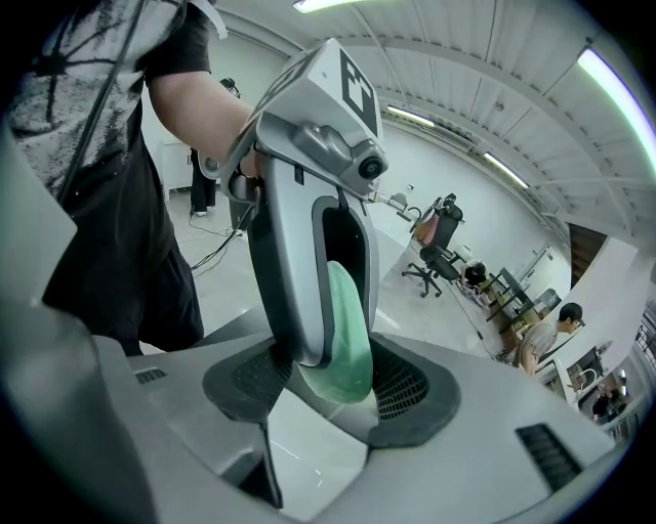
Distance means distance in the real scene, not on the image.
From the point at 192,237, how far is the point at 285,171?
5.893 feet

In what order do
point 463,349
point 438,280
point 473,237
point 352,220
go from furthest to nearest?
point 473,237 → point 438,280 → point 463,349 → point 352,220

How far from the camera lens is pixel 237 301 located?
40.53 inches

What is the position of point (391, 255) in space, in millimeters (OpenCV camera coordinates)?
(631, -13, 1552)

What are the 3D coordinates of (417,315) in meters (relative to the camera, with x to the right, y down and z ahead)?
(1.013, 0.688, 1.601)

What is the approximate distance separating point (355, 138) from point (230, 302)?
4.086ft

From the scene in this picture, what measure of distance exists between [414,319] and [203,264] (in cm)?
215.7

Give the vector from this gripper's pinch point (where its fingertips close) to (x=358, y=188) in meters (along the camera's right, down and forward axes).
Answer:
(0.031, -0.112, 0.020)

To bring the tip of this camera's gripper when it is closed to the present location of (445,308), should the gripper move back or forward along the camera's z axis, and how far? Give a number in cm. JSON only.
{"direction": "forward", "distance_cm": 178.7}

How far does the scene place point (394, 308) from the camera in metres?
1.578

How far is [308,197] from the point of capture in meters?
0.098

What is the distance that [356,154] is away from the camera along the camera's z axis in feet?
0.361

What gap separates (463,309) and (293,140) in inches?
123.15

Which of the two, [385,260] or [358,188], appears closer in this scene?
[358,188]

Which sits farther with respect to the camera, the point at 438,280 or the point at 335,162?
the point at 438,280

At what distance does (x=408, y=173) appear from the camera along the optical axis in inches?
161.79

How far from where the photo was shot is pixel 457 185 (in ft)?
11.298

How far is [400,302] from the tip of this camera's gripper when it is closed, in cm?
184.9

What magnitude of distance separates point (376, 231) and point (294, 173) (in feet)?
5.039

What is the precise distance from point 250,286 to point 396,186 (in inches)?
192.79

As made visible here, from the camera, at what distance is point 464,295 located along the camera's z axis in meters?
2.439

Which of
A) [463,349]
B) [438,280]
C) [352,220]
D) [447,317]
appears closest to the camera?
[352,220]

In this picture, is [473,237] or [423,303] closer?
[423,303]

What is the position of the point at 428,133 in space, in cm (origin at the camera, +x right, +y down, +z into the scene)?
(266.6, -333.3, 311.7)

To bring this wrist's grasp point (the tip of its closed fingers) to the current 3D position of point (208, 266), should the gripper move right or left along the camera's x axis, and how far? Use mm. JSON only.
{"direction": "left", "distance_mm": 1021}

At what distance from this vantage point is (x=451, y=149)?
3.015 metres

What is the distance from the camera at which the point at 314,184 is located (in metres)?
0.102
